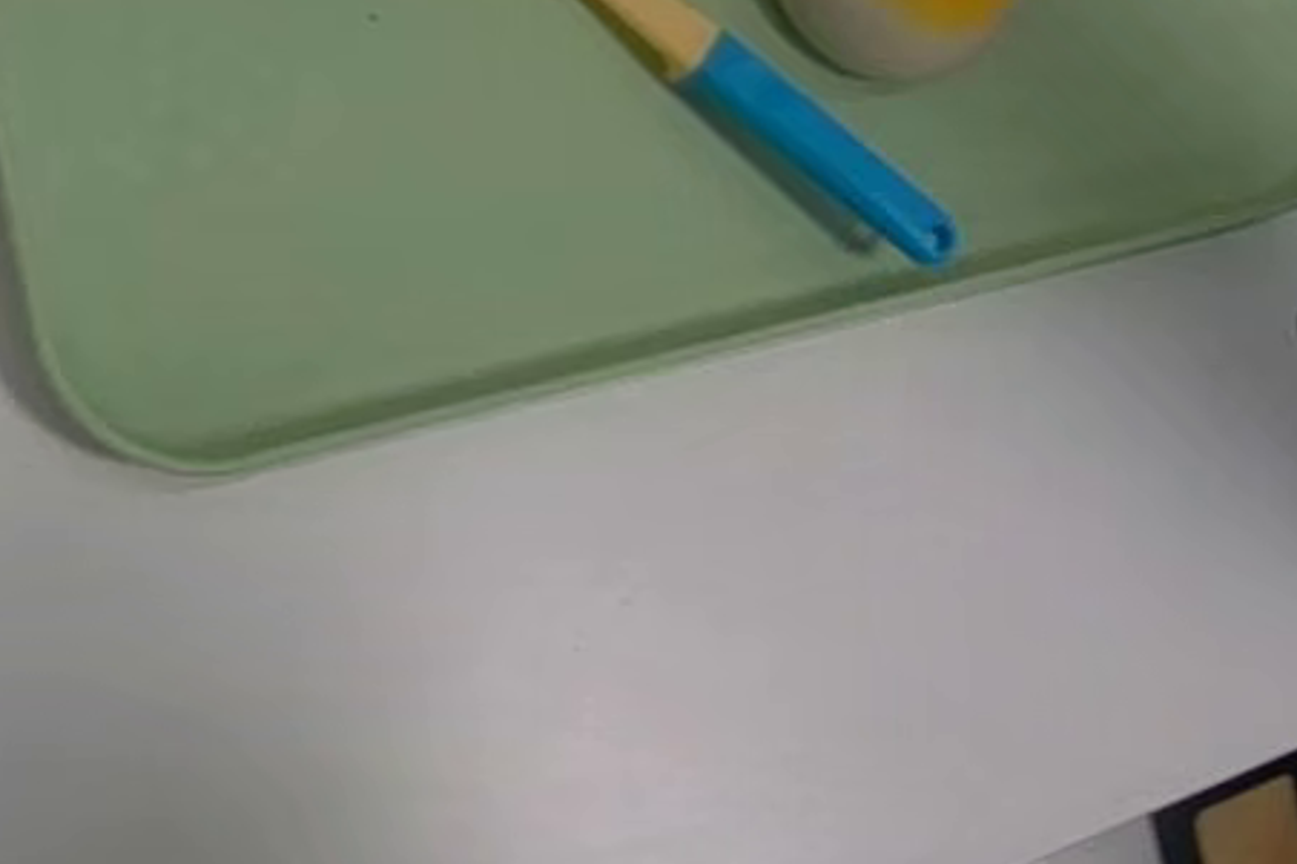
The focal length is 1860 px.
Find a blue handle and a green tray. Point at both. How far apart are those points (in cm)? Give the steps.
Blue handle: at (736, 87), depth ≈ 41.3 cm
Green tray: at (377, 210), depth ≈ 39.0 cm
Offset across the image ≈ 8.4 cm
Depth offset = 41.3 - 39.0 = 2.3 cm
Straight-line distance = √(offset across the image² + depth offset²) = √(8.4² + 2.3²) = 8.7 cm
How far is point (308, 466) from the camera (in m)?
0.381
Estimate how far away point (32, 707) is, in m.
0.353
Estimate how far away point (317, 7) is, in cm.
38.8
